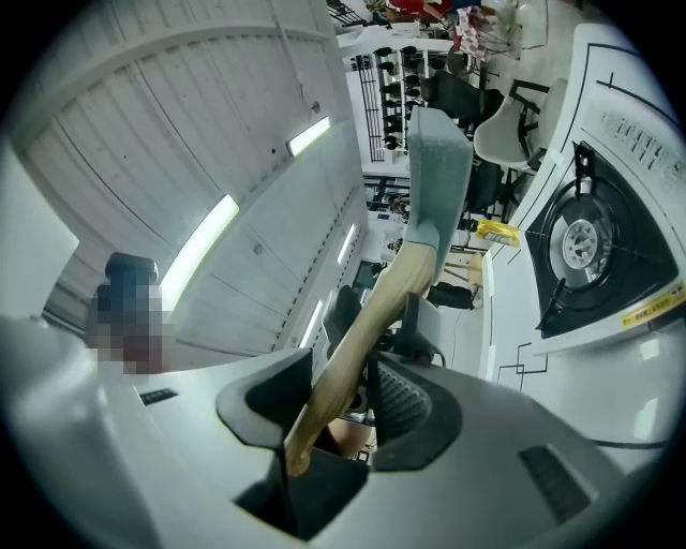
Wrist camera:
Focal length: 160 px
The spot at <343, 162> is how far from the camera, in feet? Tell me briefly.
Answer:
About 11.6 ft from the camera.
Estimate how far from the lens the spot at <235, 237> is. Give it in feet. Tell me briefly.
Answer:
It's roughly 5.4 ft from the lens.
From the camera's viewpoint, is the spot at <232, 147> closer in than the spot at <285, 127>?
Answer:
yes
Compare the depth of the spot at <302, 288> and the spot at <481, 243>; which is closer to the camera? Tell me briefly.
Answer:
The spot at <481, 243>, I think.
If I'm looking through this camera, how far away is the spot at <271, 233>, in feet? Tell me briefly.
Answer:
7.1 ft or so.
